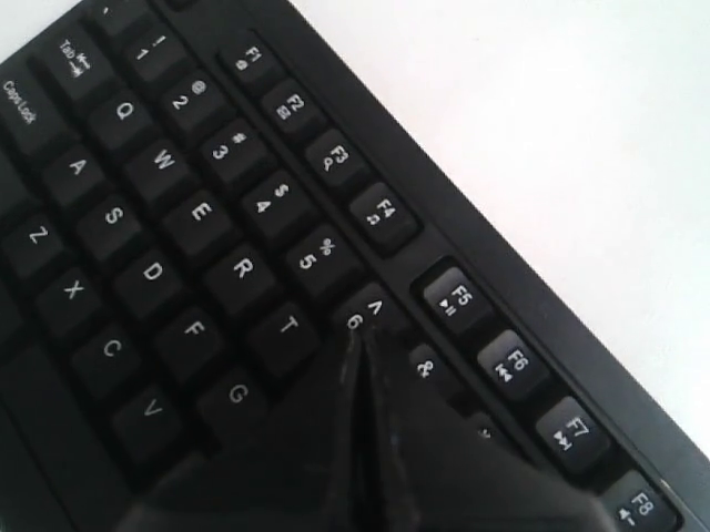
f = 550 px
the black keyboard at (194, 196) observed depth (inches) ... 5.7
